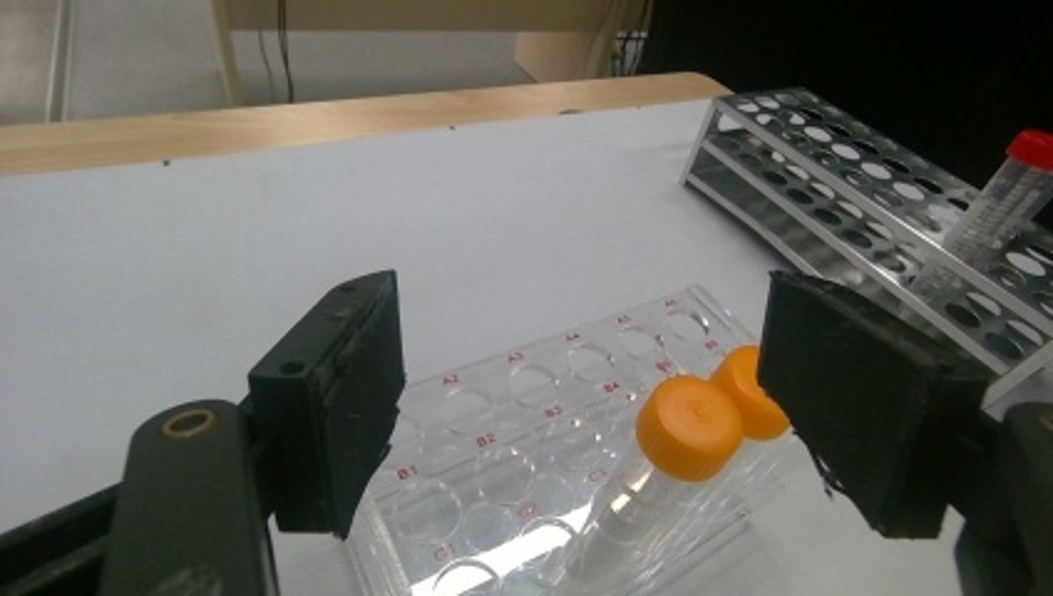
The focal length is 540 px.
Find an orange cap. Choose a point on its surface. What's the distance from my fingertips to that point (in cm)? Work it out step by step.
Where the fingertips would meet: pixel (574, 307), depth ≈ 11.2 cm
Orange cap: pixel (689, 420), depth ≈ 11.3 cm
Forward = object depth − fingertip depth = 11.3 − 11.2 = 0.1 cm
Right of the fingertips ≈ 2.4 cm
Down from the fingertips ≈ 2.4 cm
Straight-line distance = √(forward² + right² + down²) = √(0.1² + 2.4² + 2.4²) = 3.4 cm
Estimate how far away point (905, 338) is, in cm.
7.1
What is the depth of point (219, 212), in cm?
31.4
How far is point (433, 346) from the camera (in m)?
0.271
